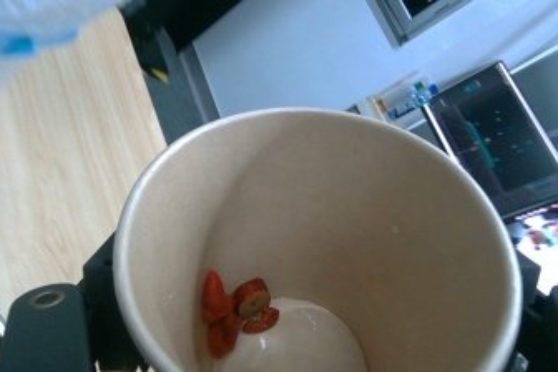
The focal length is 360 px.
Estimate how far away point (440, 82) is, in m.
1.49
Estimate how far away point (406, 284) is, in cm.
9.9
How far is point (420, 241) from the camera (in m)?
0.09
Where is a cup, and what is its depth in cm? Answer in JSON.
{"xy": [376, 216], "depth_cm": 10.7}
